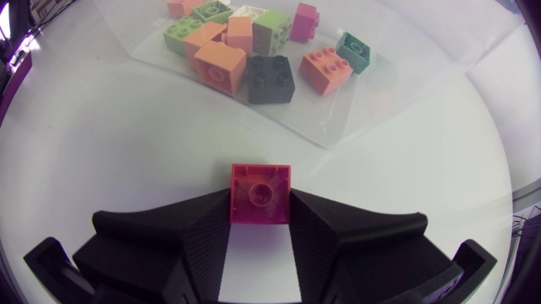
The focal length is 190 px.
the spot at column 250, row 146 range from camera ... 13.1 cm.
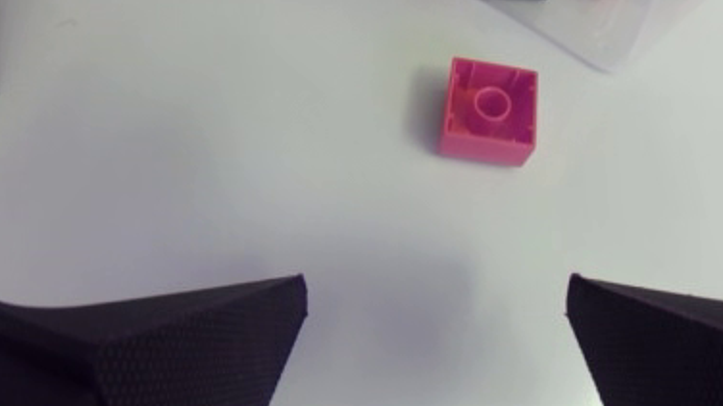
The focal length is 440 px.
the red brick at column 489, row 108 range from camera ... 15.7 cm.
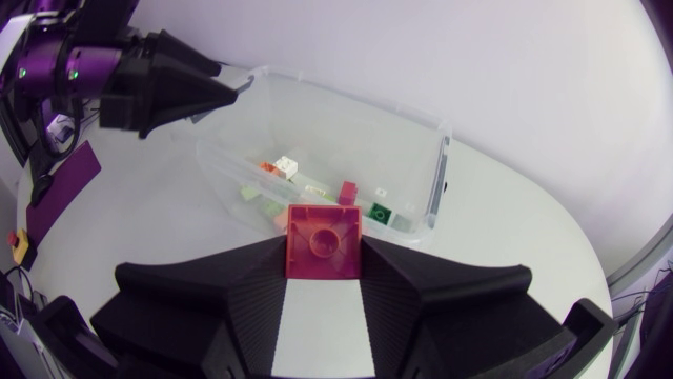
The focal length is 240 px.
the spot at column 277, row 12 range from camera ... 54.8 cm.
